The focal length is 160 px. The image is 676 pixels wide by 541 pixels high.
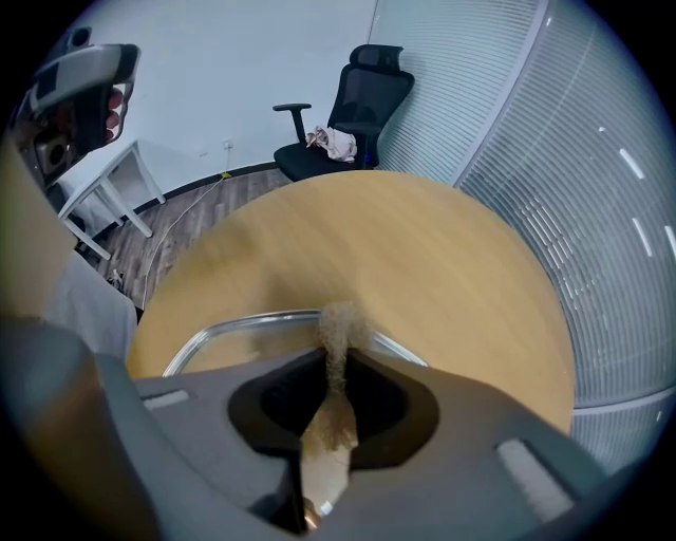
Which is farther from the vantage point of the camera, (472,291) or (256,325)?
(472,291)

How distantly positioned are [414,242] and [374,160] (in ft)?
3.025

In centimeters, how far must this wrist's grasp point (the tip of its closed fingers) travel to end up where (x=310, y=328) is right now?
4.0

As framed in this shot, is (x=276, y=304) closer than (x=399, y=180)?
Yes

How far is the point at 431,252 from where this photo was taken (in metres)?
0.213

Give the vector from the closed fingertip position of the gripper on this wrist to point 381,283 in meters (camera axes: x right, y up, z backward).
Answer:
(0.055, 0.037, -0.069)

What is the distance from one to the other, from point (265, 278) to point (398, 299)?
0.478ft

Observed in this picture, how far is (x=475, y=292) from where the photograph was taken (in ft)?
0.629

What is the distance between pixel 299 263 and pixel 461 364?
0.718 feet

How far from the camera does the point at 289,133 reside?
1.222 metres

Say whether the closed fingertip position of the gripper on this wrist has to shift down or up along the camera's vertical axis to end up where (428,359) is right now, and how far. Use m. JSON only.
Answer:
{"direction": "down", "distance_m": 0.041}

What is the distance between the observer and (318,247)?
18.6 centimetres

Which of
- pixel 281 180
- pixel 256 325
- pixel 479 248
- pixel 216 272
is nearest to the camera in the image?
pixel 256 325

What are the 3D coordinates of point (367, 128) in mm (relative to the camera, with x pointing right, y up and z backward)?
(116, 593, -534)

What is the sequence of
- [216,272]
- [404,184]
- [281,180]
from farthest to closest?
[281,180] → [404,184] → [216,272]

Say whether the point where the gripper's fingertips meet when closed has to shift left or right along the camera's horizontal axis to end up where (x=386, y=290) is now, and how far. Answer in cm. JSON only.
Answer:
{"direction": "right", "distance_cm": 5.9}

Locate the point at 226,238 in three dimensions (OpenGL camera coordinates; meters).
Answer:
(-0.142, 0.040, -0.174)

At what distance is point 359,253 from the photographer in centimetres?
19.1

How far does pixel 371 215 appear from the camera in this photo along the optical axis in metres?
0.229

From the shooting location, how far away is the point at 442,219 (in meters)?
0.259

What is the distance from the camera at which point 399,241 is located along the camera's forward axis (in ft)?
0.694

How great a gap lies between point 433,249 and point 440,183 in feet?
0.844

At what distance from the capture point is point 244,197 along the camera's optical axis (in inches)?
48.96

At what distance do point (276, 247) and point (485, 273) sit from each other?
1.063 ft

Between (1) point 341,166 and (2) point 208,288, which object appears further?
(1) point 341,166

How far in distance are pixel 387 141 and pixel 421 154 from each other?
0.344 metres

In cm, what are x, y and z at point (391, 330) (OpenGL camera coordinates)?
(5.3, -6.1, -15.2)
